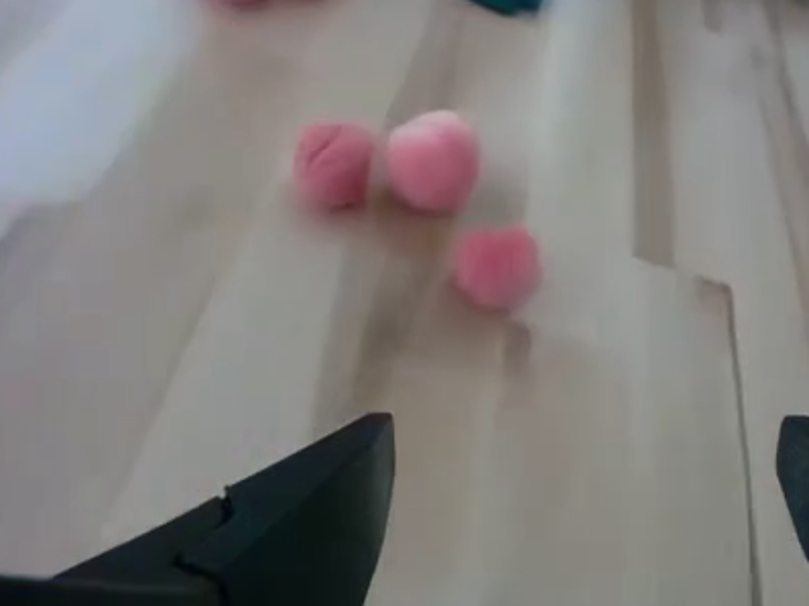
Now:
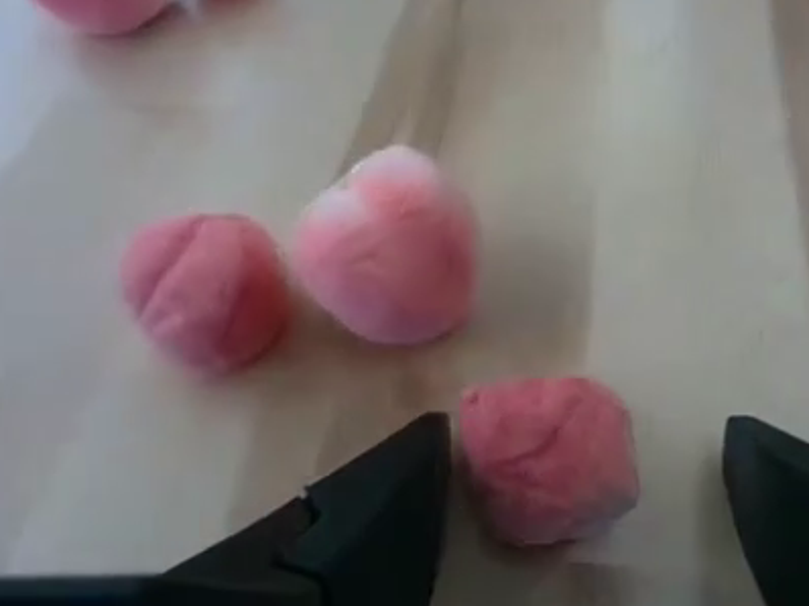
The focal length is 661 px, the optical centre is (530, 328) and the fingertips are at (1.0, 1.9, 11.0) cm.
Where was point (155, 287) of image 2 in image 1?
[316, 156]
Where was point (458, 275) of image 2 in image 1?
[469, 180]
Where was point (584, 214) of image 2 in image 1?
[523, 169]
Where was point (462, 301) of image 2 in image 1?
[466, 195]
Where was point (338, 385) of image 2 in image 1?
[392, 227]
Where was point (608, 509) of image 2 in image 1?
[528, 289]
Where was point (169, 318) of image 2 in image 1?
[322, 173]
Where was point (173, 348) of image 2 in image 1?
[320, 189]
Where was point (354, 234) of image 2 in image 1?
[427, 149]
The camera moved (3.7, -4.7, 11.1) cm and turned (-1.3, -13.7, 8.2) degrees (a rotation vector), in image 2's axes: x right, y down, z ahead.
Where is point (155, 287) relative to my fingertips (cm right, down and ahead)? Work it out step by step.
In image 1: (316, 156)
Lens distortion: small
With the camera's turn undone = (316, 156) rotated by (1.3, 13.7, -8.2) degrees = (458, 169)
Shift in x = 458 - 155 = 303 px
Pixels from centre = 458 - 530 = -72 px
Depth = (focal length · move right - pixels from centre · move ahead) / shift = (661 · 3.7 - (-72) · 11.1) / 303 = (2445.7 - (-799.2)) / 303 = 3244.9 / 303 = 10.7 cm
Right of the camera = (x - centre x) · depth / focal length = (155 - 530) · 10.7 / 661 = -6.1 cm
Down from the camera = (y - centre y) · depth / focal length = (287 - 328) · 10.7 / 661 = -0.7 cm
Offset = (right, down, depth) - fingertips = (-6.1, -0.7, 10.7) - (1.0, 1.9, 11.0) = (-7.1, -2.6, -0.3) cm
If I closed now, would that point be between the fingertips? no
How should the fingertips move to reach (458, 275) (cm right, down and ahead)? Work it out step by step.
In image 1: (469, 180)
Lens distortion: small
With the camera's turn undone = (469, 180) rotated by (1.3, 13.7, -8.2) degrees = (606, 163)
Shift in x = 606 - 458 = 148 px
Pixels from centre = 606 - 530 = 76 px
Depth = (focal length · move right - pixels from centre · move ahead) / shift = (661 · 3.7 - 76 · 11.1) / 148 = (2445.7 - 843.6) / 148 = 1602.1 / 148 = 10.8 cm
Right of the camera = (x - centre x) · depth / focal length = (458 - 530) · 10.8 / 661 = -1.2 cm
Down from the camera = (y - centre y) · depth / focal length = (275 - 328) · 10.8 / 661 = -0.9 cm
Offset = (right, down, depth) - fingertips = (-1.2, -0.9, 10.8) - (1.0, 1.9, 11.0) = (-2.2, -2.8, -0.2) cm
If I closed now, would that point be between the fingertips? no
